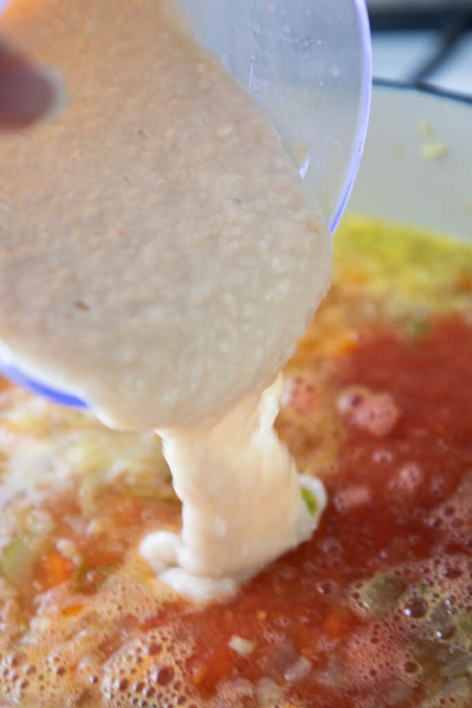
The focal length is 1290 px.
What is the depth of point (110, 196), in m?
0.272
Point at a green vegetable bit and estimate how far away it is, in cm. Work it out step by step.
Pixel: (381, 592)
Opposite edges: (363, 606), (401, 579)
Size in pixels = √((401 − 363)² + (606 − 579)²) = 47 px
Physical size ≈ 1.1 cm
Depth = focal length × physical size / size in pixels = 1290 × 1.1 / 47 = 30.2 cm
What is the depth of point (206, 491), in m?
0.299
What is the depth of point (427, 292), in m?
0.405
